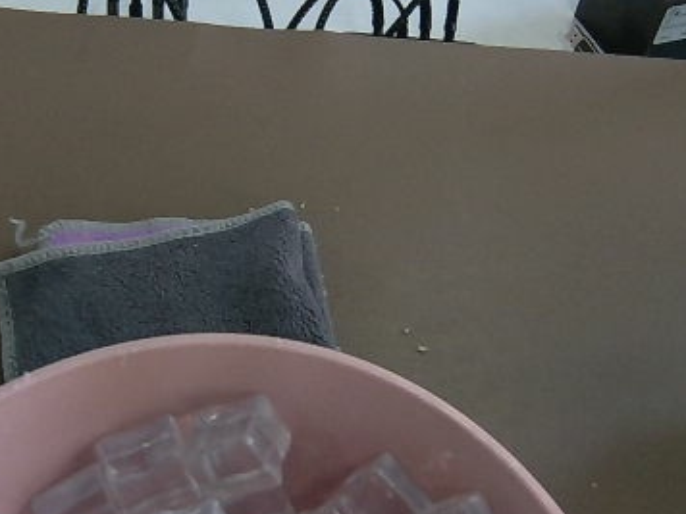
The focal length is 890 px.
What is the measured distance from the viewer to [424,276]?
1.251ft

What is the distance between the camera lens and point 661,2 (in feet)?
1.88

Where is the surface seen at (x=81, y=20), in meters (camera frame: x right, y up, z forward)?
(-0.137, 0.125, 0.464)

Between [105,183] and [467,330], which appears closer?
[467,330]

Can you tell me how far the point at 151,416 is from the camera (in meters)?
0.25

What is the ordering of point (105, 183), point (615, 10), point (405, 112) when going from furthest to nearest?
1. point (615, 10)
2. point (405, 112)
3. point (105, 183)

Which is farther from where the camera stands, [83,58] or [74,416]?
[83,58]

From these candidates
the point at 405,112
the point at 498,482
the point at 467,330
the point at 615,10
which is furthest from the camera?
the point at 615,10

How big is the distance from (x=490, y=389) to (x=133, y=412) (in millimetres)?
155

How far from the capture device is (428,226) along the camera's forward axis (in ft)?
1.30

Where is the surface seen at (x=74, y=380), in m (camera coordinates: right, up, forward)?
(-0.071, -0.033, 0.233)

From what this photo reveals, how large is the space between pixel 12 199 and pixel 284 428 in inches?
7.97

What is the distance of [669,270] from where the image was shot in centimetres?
39.3

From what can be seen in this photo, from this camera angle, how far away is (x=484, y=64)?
0.47 m

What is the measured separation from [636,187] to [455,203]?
0.09 m

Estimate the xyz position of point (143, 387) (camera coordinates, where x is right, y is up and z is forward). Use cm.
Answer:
(-5.5, -3.6, 24.4)

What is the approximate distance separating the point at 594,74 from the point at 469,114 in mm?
76

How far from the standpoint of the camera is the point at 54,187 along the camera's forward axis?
1.295ft

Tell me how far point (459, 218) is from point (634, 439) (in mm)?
121

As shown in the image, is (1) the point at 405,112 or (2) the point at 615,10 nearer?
(1) the point at 405,112

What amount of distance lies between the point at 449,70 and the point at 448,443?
0.27 m

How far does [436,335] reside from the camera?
36.3 centimetres

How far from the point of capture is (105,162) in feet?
1.33
